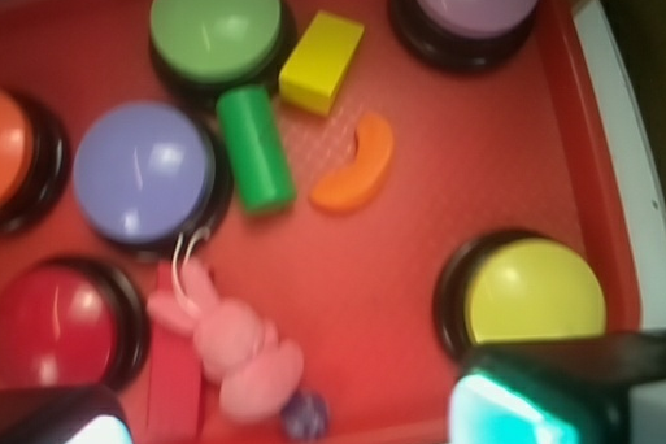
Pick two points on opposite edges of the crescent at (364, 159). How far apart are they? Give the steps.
Actual size: about 5.9 cm
Edges: (329, 211), (390, 124)
Apparent size = sqrt((390 - 329)^2 + (211 - 124)^2) = 106 px
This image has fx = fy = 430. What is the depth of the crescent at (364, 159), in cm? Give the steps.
Depth = focal length * actual size / apparent size = 430 * 5.9 / 106 = 23.9 cm
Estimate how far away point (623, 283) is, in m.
0.226
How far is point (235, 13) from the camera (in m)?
0.220
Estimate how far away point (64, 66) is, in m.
0.255
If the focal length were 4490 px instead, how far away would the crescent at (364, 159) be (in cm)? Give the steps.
Depth = focal length * actual size / apparent size = 4490 * 5.9 / 106 = 249.9 cm
